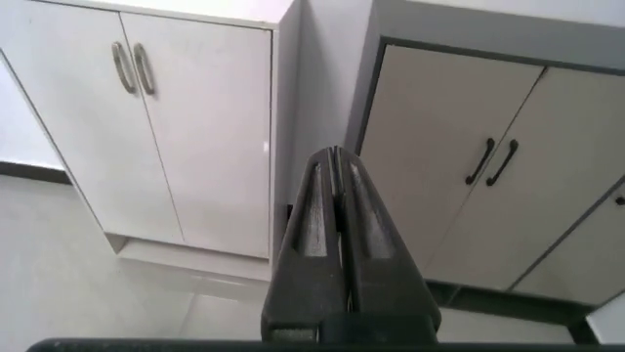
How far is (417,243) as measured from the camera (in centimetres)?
83.3

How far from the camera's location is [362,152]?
62.8cm

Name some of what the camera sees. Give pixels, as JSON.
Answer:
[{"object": "white cabinet", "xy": [167, 116]}, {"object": "dark cabinet", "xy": [488, 167]}]
